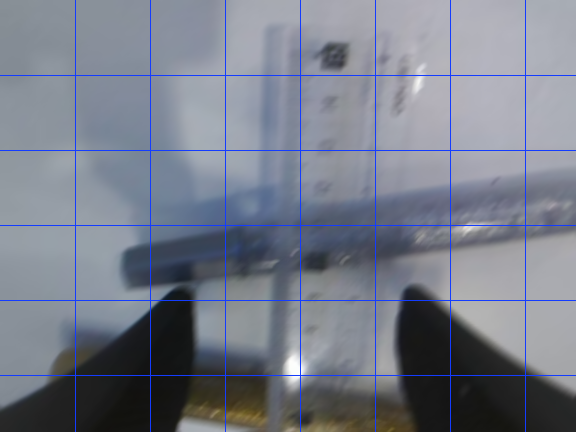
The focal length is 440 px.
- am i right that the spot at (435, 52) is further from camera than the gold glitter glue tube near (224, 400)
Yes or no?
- No
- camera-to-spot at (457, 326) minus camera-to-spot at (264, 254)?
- Approx. -2.1 cm
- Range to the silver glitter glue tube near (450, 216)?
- Approx. 11.2 cm
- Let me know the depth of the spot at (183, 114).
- Approx. 11.3 cm
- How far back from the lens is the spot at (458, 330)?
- Approx. 9.4 cm
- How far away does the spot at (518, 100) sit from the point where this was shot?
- Approx. 11.1 cm
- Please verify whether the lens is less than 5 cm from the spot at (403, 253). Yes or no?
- No
